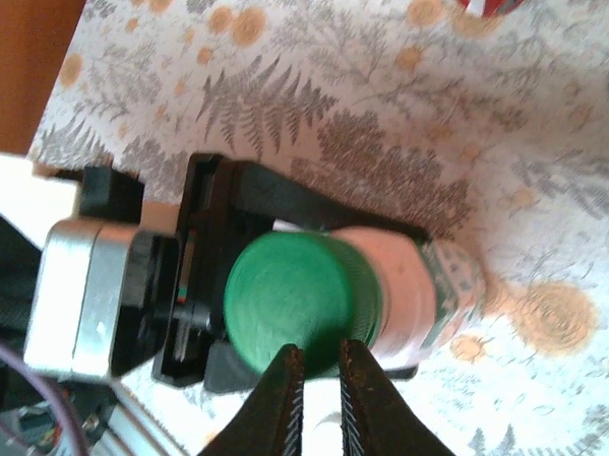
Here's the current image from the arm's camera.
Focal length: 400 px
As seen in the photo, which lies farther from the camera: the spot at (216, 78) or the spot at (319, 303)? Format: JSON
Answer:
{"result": "spot at (216, 78)"}
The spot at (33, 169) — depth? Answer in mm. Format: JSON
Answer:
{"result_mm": 115}
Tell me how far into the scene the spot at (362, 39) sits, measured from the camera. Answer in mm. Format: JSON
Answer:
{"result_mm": 329}
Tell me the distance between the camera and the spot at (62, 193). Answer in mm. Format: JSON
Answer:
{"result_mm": 113}
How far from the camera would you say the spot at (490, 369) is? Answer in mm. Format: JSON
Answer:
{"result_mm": 254}
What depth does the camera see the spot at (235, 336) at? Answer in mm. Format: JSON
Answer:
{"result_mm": 106}
